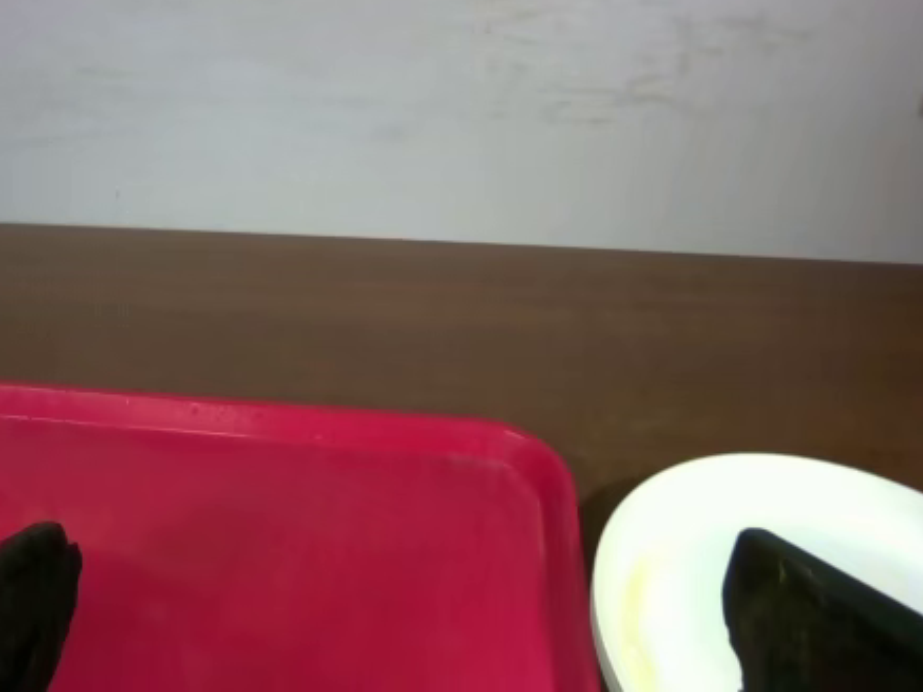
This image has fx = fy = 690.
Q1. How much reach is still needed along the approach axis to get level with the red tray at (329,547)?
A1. approximately 167 millimeters

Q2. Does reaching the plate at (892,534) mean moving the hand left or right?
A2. right

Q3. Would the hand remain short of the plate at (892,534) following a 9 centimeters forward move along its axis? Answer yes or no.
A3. yes

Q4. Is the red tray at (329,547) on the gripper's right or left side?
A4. left

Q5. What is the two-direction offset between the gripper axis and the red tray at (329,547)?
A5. left 32 millimeters / down 158 millimeters

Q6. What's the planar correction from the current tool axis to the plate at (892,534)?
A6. right 216 millimeters / down 141 millimeters

